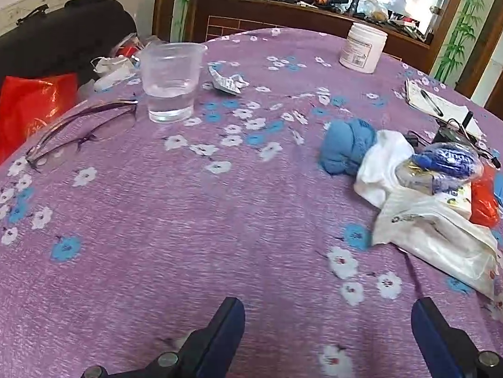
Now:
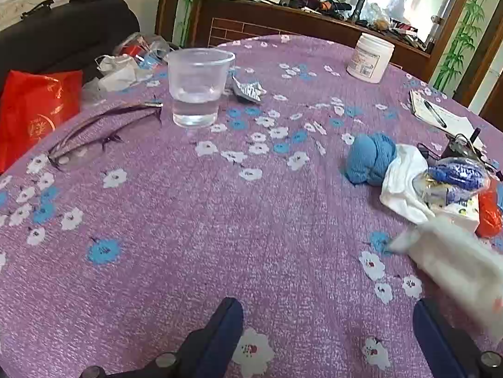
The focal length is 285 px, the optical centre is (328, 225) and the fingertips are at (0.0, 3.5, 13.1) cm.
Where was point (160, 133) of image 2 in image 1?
[134, 130]
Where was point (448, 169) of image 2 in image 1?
[434, 154]
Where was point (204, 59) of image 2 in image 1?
[175, 53]
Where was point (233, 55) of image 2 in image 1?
[205, 48]
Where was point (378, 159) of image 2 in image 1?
[355, 146]
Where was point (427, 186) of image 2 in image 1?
[411, 174]
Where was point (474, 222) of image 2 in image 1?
[466, 213]
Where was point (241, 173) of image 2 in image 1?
[208, 166]
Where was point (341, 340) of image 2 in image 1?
[292, 347]
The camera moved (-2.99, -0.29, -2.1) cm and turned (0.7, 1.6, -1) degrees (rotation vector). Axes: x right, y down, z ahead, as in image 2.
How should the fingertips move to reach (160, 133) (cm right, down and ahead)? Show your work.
Same point in image 1: (134, 130)
Lens distortion: too large to triangulate
Estimated depth ≈ 24.3 cm
Right of the camera ≈ -17.1 cm
Down from the camera ≈ -9.4 cm
From the fingertips = (right, down, depth) − fingertips = (-17.1, -9.4, 24.3) − (0.0, 3.5, 13.1) = (-17.1, -12.9, 11.2) cm
Between the fingers? no
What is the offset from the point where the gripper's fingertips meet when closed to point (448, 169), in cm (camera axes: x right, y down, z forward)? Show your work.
Same point in image 1: (434, 154)
Lens distortion: too large to triangulate
Estimated depth ≈ 25.7 cm
Right of the camera ≈ 11.8 cm
Down from the camera ≈ -5.5 cm
From the fingertips = (right, down, depth) − fingertips = (11.8, -5.5, 25.7) − (0.0, 3.5, 13.1) = (11.8, -9.0, 12.6) cm
Between the fingers? no
